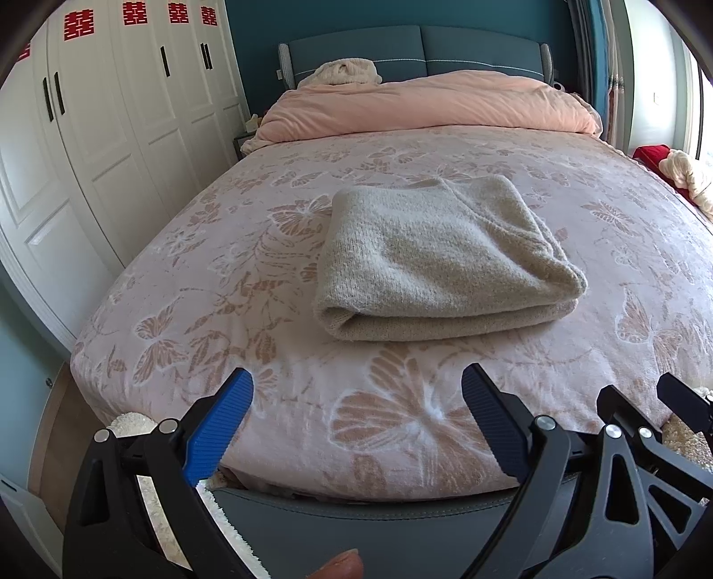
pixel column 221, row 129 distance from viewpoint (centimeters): 150
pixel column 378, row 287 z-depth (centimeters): 21
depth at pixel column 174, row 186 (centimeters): 117
